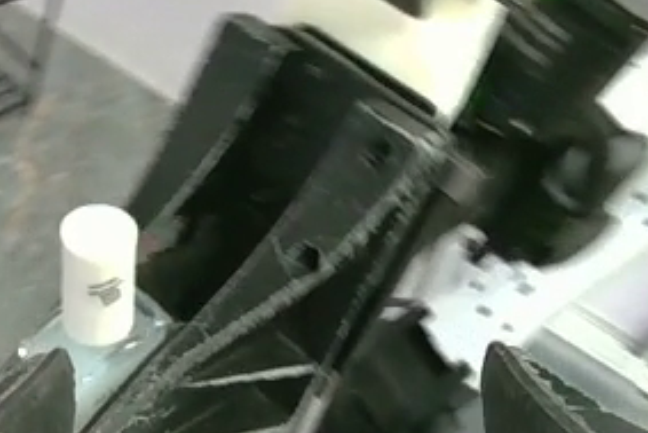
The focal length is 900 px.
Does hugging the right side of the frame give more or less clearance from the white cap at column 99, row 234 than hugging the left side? more
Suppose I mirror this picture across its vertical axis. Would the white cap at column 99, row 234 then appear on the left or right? right
